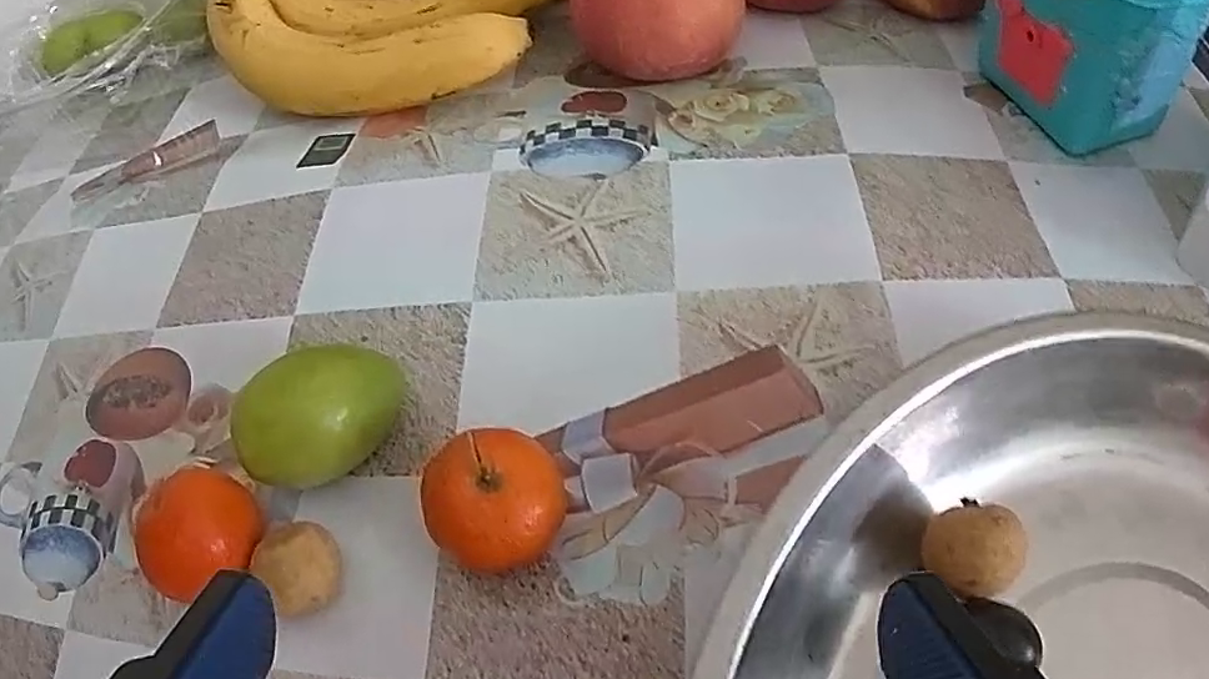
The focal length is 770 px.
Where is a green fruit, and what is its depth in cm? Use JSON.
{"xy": [314, 411], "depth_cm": 20.1}
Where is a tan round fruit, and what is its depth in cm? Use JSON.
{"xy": [973, 546], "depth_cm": 15.9}
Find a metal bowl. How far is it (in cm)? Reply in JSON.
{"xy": [1160, 630], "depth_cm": 15.3}
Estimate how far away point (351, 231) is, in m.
0.278
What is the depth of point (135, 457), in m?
0.240
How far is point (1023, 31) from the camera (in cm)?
24.0
